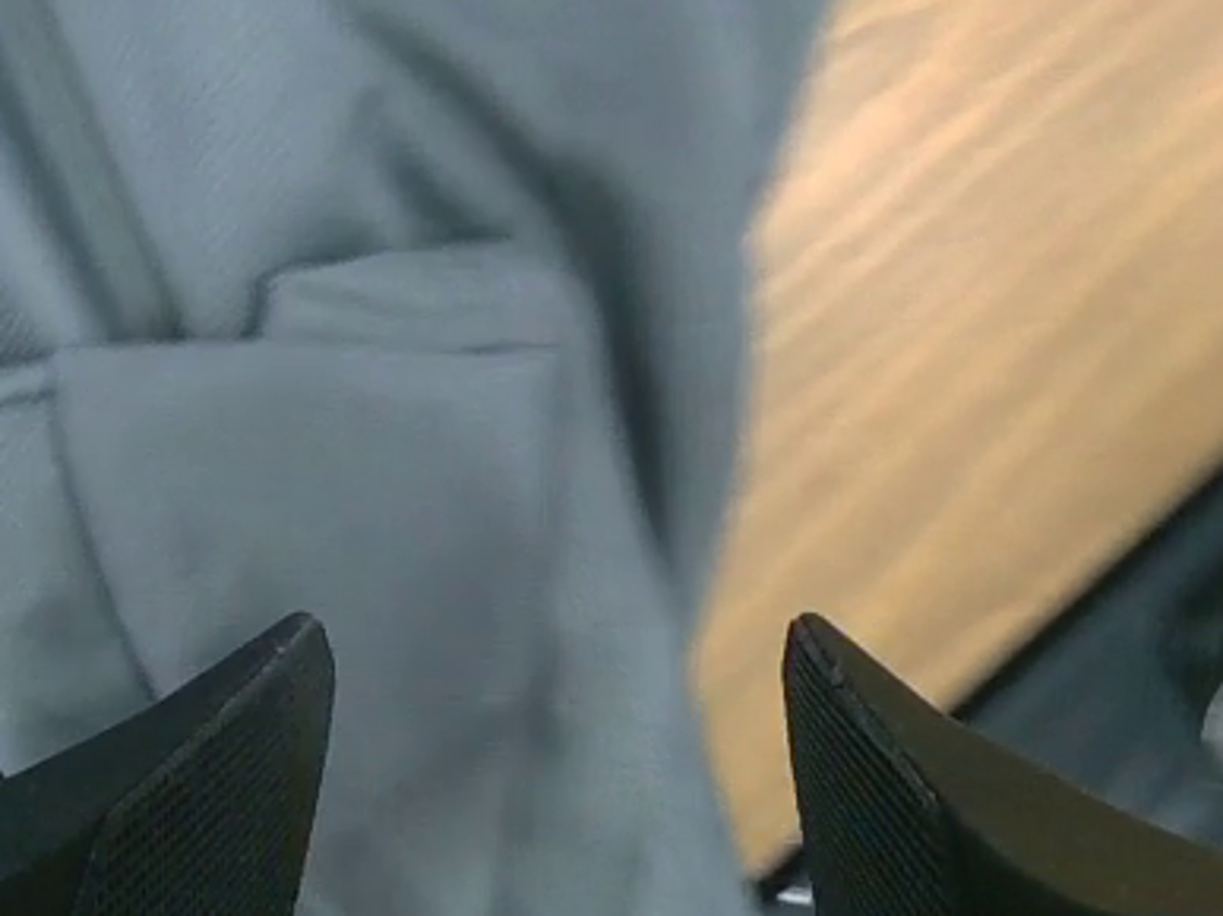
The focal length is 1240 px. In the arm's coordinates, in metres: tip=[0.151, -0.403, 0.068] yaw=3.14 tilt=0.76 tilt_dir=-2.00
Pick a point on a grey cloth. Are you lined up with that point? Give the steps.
Grey cloth: at (175, 162)
Going straight down, the gripper lands at: (465, 572)
Offset right in the image: about -0.036 m
Offset up in the image: about 0.059 m
Image right, in the arm's axes = (cos(yaw), sin(yaw)) = (cos(3.14), sin(3.14)) = (-1.000, 0.002)
Image up, in the arm's axes = (-sin(yaw), cos(yaw)) = (-0.002, -1.000)
Move = offset right * image right + offset up * image up = -0.036 * (-1.000, 0.002) + 0.059 * (-0.002, -1.000) = (0.036, -0.059) m
New position = tip + move = (0.151, -0.403) + (0.036, -0.059) = (0.187, -0.462) m
Length of the move = sqrt(0.036^2 + (-0.059)^2) = 0.069 m
Lined up (within 0.02 m)? 0.069 >= 0.02, so no
